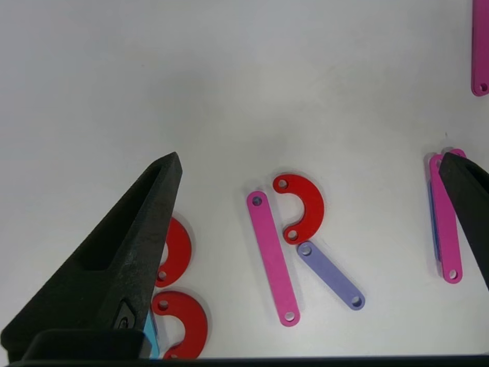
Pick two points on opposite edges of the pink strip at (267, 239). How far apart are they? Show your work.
Real size: about 13.2 cm
Opposite edges: (254, 191), (292, 325)
Size in the image = sqrt((292 - 254)^2 + (325 - 191)^2) = 139 px
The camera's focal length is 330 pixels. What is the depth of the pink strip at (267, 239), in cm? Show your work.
Distance = focal length * real size / size in the image = 330 * 13.2 / 139 = 31.3 cm
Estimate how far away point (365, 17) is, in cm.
35.1
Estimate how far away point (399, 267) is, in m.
0.34
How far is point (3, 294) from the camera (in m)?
0.30
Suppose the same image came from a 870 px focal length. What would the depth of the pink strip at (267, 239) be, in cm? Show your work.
Distance = focal length * real size / size in the image = 870 * 13.2 / 139 = 82.6 cm
